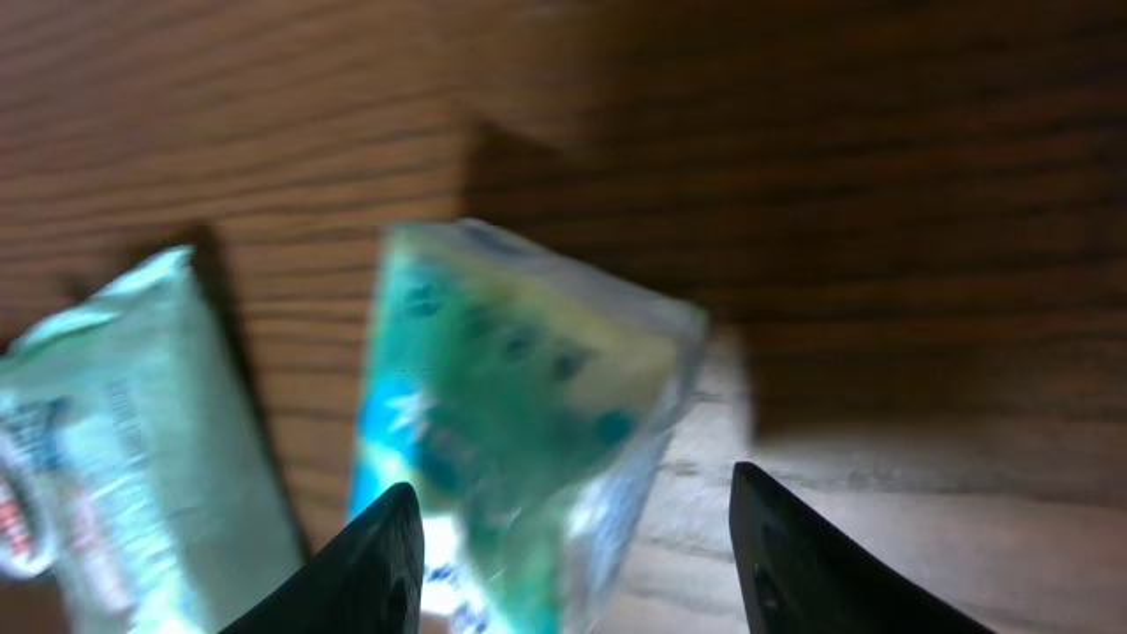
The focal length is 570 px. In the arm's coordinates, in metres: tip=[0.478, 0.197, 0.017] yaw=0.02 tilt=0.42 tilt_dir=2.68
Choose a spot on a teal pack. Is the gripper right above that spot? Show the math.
Teal pack: pixel (534, 354)
Where the gripper would land: (557, 524)
Gap right in the image: about -0.003 m
Gap up in the image: about 0.029 m
Image right, in the arm's axes = (cos(yaw), sin(yaw)) = (cos(0.02), sin(0.02)) = (1.000, 0.020)
Image up, in the arm's axes = (-sin(yaw), cos(yaw)) = (-0.020, 1.000)
Move = gap right * image right + gap up * image up = -0.003 * (1.000, 0.020) + 0.029 * (-0.020, 1.000) = (-0.004, 0.029) m
Target = tip + move = (0.478, 0.197) + (-0.004, 0.029) = (0.474, 0.226) m
Length of the move = sqrt((-0.004)^2 + 0.029^2) = 0.029 m
Lined up (within 0.02 m)? 0.029 >= 0.02, so no
